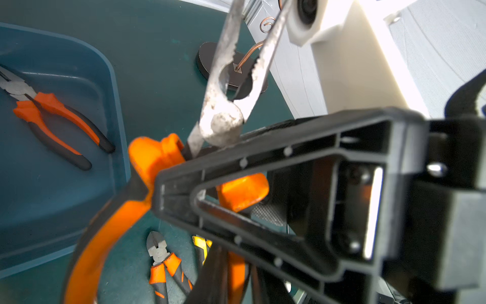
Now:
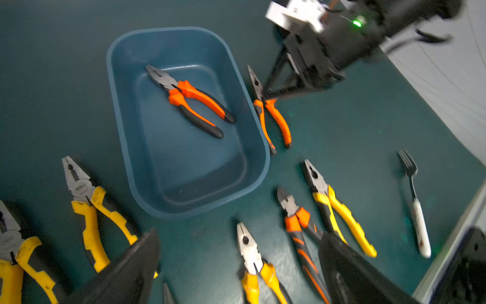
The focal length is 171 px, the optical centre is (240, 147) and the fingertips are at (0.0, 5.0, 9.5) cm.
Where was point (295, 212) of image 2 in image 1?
[163, 261]
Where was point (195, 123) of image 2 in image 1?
[50, 147]
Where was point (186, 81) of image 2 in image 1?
[51, 95]
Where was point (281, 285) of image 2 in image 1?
out of view
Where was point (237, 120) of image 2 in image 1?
[115, 150]
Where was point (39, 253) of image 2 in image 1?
out of view
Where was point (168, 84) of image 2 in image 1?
[20, 93]
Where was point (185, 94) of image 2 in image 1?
[44, 110]
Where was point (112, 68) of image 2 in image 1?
out of view
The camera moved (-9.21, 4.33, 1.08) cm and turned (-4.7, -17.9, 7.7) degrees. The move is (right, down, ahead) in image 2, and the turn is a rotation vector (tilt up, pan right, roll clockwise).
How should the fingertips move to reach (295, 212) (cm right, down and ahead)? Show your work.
Same point in image 1: (163, 261)
Lens distortion: small
Corrected for the turn = (163, 261) rotated by (4.7, 17.9, -7.7) degrees = (236, 240)
Shift in x = 236 - 295 = -59 px
Pixels from centre = 236 - 240 = -4 px
Depth = (focal length × move right - pixels from centre × move ahead) / shift = (171 × (-9.21) - (-4) × 1.08) / (-59) = (-1574.91 - (-4.32)) / (-59) = -1570.59 / (-59) = 26.6 cm
Right of the camera ≈ 8.6 cm
Down from the camera ≈ 9.6 cm
From the fingertips = (right, down, depth) - fingertips = (8.6, 9.6, 26.6) - (0.0, 5.0, 9.5) = (8.6, 4.6, 17.1) cm
Between the fingers? no
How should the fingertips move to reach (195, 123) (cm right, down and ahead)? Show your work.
Same point in image 1: (50, 147)
Lens distortion: small
Corrected for the turn = (50, 147) rotated by (4.7, 17.9, -7.7) degrees = (141, 151)
Shift in x = 141 - 195 = -54 px
Pixels from centre = 141 - 240 = -99 px
Depth = (focal length × move right - pixels from centre × move ahead) / shift = (171 × (-9.21) - (-99) × 1.08) / (-54) = (-1574.91 - (-106.92)) / (-54) = -1467.99 / (-54) = 27.2 cm
Right of the camera ≈ -7.2 cm
Down from the camera ≈ -3.6 cm
From the fingertips = (right, down, depth) - fingertips = (-7.2, -3.6, 27.2) - (0.0, 5.0, 9.5) = (-7.2, -8.6, 17.7) cm
Between the fingers? no
